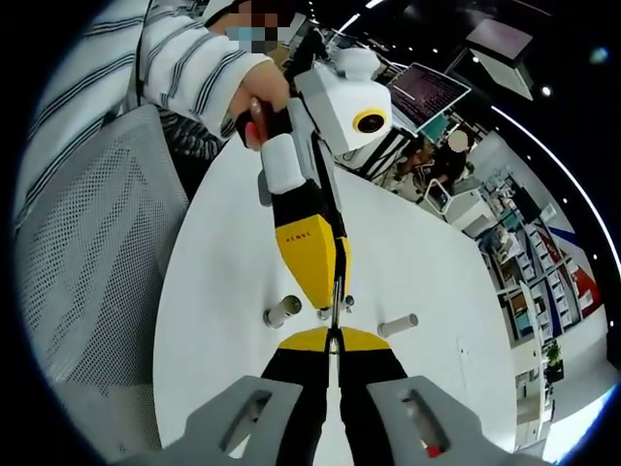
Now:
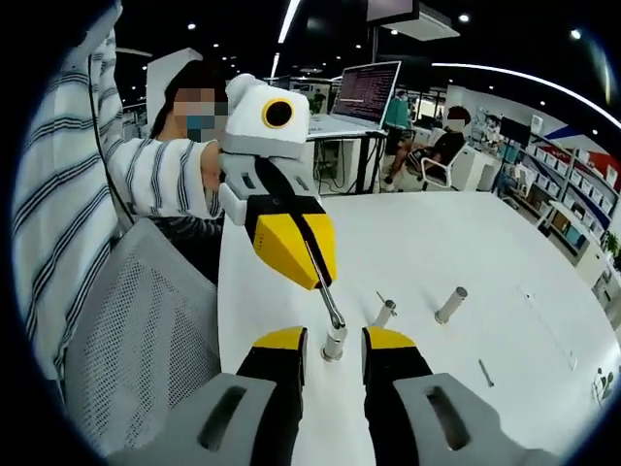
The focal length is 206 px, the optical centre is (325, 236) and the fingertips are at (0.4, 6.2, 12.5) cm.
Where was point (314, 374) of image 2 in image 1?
[249, 332]
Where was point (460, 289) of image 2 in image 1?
[413, 317]
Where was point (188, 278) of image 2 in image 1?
[166, 184]
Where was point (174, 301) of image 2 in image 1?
[141, 202]
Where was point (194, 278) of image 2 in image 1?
[172, 186]
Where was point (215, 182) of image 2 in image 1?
[247, 104]
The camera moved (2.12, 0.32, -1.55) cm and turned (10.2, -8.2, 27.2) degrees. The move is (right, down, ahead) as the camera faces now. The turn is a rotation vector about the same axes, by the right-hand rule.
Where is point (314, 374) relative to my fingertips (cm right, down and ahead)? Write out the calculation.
Same point in image 1: (249, 332)
Lens distortion: too large to triangulate
Estimated depth ≈ 19.8 cm
Right of the camera ≈ -1.2 cm
Down from the camera ≈ 15.8 cm
From the fingertips = (right, down, depth) − fingertips = (-1.2, 15.8, 19.8) − (0.4, 6.2, 12.5) = (-1.6, 9.6, 7.3) cm
Is that point where the fingertips would close? no
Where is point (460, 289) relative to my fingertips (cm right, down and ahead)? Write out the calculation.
Same point in image 1: (413, 317)
Lens distortion: too large to triangulate
Estimated depth ≈ 22.7 cm
Right of the camera ≈ 18.2 cm
Down from the camera ≈ 7.1 cm
From the fingertips = (right, down, depth) − fingertips = (18.2, 7.1, 22.7) − (0.4, 6.2, 12.5) = (17.8, 0.9, 10.2) cm
Is that point where the fingertips would close? no
